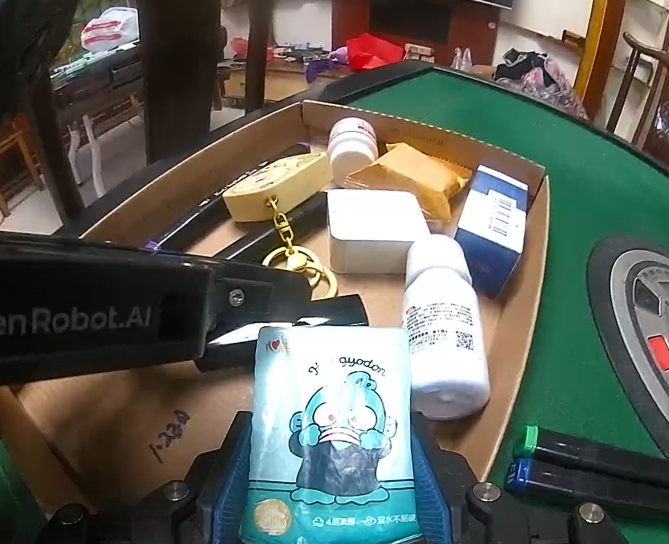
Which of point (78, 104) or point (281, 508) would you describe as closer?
point (281, 508)

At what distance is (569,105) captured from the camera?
4.520 ft

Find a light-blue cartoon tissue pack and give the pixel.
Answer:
(333, 439)

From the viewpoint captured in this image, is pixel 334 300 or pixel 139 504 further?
pixel 334 300

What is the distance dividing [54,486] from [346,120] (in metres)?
0.28

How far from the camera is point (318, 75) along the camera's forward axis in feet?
6.74

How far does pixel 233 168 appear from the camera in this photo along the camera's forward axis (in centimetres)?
25.0

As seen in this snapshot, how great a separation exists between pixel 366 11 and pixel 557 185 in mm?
2310

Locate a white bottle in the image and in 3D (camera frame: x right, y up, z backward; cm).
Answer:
[443,331], at (3.9, -2.1, -12.6)

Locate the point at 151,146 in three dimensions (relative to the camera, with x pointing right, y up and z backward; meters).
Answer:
(-0.223, 0.163, -0.399)

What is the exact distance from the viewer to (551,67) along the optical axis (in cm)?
128.7

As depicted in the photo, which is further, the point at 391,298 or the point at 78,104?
the point at 78,104

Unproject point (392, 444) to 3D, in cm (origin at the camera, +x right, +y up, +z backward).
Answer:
(1.8, -5.2, -10.2)

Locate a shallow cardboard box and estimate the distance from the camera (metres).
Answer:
[536, 248], 0.173 metres

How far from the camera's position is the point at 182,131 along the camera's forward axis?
430 mm

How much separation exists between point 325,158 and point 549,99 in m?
1.72

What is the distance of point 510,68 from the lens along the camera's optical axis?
1518mm

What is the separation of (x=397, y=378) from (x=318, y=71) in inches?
91.68

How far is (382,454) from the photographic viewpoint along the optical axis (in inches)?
3.93

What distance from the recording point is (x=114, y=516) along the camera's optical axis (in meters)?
0.06
